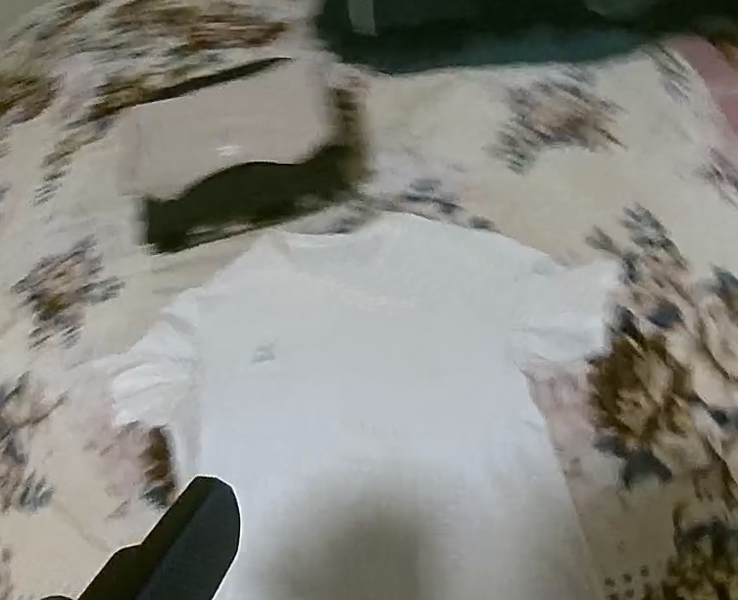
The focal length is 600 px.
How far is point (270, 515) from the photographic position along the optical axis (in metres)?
0.660

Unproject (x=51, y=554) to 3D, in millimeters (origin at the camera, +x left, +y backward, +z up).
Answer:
(445, -679, -330)

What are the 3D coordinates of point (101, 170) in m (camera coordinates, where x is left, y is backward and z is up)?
(0.486, -0.984, 0.227)

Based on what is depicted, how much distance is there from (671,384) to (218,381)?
56.0 cm

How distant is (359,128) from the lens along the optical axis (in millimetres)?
914

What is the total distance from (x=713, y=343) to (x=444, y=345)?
335 mm

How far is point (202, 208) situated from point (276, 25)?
50.2cm

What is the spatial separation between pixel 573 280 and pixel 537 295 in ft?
0.168

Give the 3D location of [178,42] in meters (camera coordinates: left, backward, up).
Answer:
(0.408, -1.114, 0.519)

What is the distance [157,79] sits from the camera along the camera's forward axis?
1069 millimetres

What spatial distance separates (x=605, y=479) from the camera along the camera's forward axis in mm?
606

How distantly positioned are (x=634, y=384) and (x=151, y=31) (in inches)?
45.90

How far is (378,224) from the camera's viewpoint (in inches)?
32.32

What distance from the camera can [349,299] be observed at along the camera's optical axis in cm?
77.2

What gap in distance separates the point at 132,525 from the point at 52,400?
23.6cm

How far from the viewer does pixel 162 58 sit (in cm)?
110.0

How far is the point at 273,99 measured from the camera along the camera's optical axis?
0.757 meters

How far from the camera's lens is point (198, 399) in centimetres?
74.3

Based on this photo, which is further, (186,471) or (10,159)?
(10,159)

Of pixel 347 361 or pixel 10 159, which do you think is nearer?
pixel 347 361
